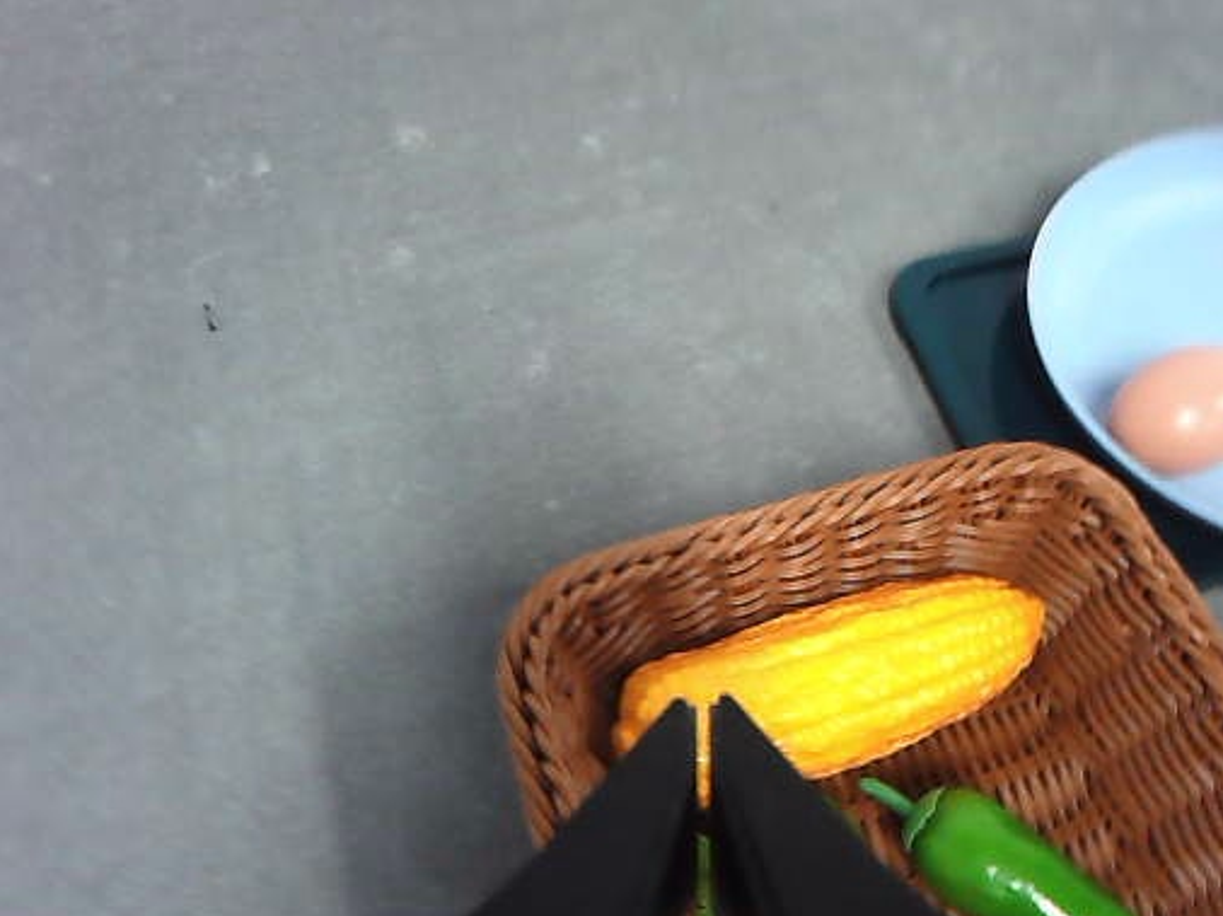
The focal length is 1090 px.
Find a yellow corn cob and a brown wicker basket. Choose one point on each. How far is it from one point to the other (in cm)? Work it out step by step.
Yellow corn cob: pixel (844, 680), depth ≈ 31.1 cm
Brown wicker basket: pixel (1139, 745), depth ≈ 33.2 cm
Gap in the image plane ≈ 9.4 cm
Depth gap = 33.2 − 31.1 = 2.1 cm
Straight-line distance = √(gap in the image plane² + depth gap²) = √(9.4² + 2.1²) = 9.6 cm
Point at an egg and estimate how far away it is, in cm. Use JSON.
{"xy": [1195, 407], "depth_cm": 39.2}
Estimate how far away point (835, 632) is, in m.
0.318
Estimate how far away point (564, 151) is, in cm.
50.8
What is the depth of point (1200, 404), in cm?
39.2
